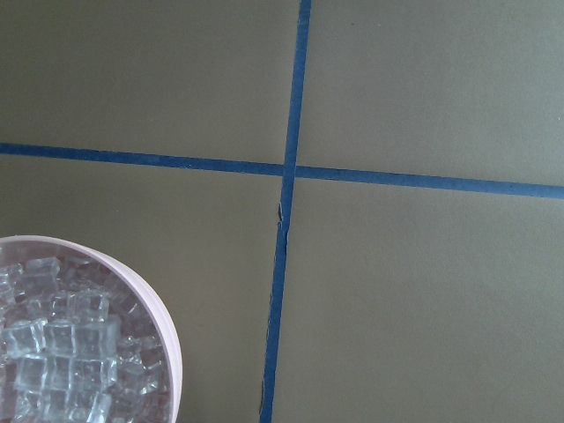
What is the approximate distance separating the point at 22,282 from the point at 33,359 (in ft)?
0.190

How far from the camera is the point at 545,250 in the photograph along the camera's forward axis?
1.106ft

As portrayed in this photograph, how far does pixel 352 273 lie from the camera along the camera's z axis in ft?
1.140

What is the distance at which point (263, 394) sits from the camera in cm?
34.8

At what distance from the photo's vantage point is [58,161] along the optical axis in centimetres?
37.1

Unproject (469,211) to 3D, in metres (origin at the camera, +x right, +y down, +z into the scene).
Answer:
(0.157, 0.001, 0.343)

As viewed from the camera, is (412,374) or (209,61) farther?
(209,61)

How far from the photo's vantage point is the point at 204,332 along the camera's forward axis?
0.354 m

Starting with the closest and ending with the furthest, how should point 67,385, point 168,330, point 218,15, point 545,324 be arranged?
point 168,330 → point 67,385 → point 545,324 → point 218,15

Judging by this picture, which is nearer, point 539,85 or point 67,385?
point 67,385

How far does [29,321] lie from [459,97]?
0.390m

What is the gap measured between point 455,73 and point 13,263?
0.389m

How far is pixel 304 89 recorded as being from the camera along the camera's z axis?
358mm

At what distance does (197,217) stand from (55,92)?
0.582 feet

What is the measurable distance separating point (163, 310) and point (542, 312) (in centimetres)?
30.2

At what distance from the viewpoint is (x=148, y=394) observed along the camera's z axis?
0.988ft

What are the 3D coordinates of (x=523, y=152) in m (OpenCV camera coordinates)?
(0.202, -0.049, 0.342)

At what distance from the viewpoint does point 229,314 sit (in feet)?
1.158

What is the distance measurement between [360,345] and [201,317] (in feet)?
0.455

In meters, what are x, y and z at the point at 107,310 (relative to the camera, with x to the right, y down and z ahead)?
(-0.132, 0.076, 0.308)

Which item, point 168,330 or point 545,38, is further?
point 545,38

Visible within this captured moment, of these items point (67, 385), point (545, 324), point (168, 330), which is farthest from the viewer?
point (545, 324)

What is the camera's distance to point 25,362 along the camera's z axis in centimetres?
30.3
